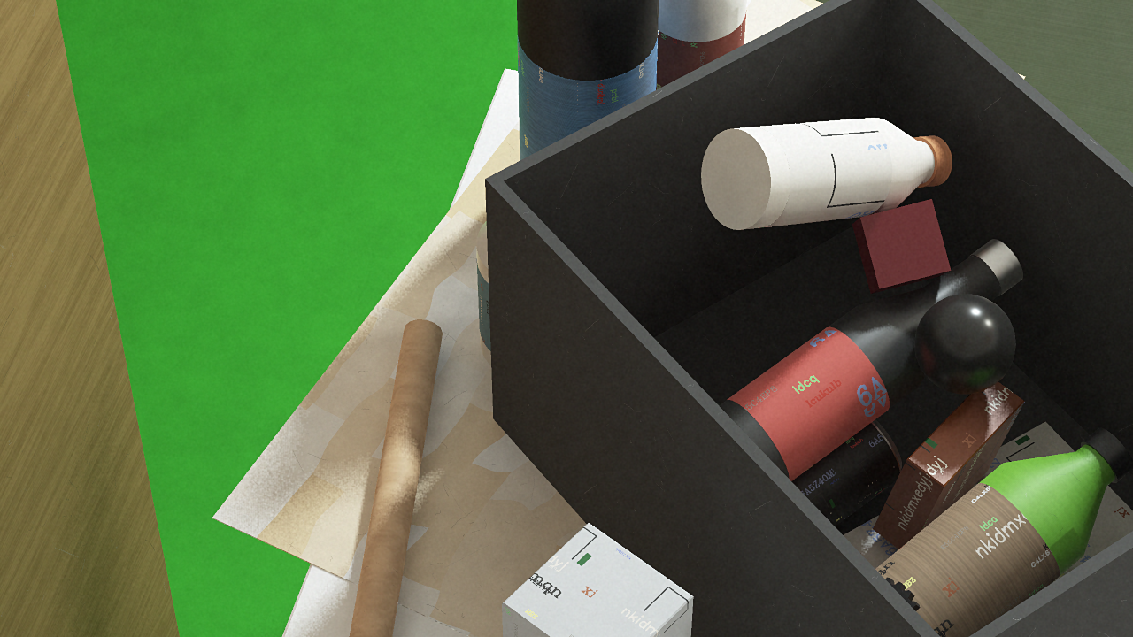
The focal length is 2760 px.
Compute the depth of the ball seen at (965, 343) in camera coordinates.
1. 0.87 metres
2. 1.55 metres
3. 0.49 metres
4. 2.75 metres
2. 1.55 metres

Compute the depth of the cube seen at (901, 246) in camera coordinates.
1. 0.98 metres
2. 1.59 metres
2. 1.59 metres

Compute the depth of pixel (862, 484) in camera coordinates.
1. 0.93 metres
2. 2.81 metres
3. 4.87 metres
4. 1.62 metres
4. 1.62 metres

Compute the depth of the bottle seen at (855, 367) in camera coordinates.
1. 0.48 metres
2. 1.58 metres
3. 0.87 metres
2. 1.58 metres

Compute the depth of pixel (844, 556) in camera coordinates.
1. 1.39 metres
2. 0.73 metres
1. 1.39 metres

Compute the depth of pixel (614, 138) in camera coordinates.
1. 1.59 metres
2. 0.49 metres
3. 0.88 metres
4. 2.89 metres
1. 1.59 metres

